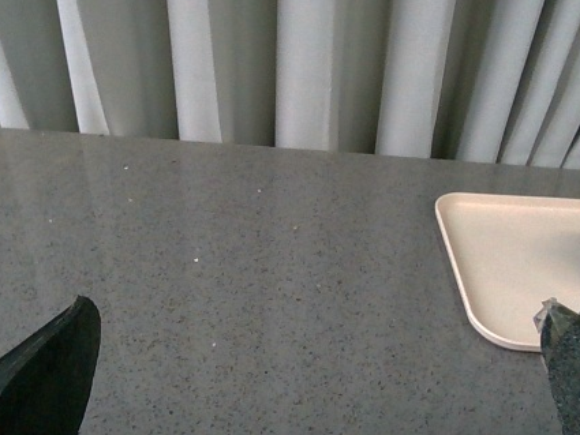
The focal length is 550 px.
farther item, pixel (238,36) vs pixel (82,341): Pixel (238,36).
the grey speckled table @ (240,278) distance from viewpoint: 0.478 meters.
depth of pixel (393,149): 0.712 meters.
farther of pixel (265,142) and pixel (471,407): Pixel (265,142).
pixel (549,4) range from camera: 0.587 meters.
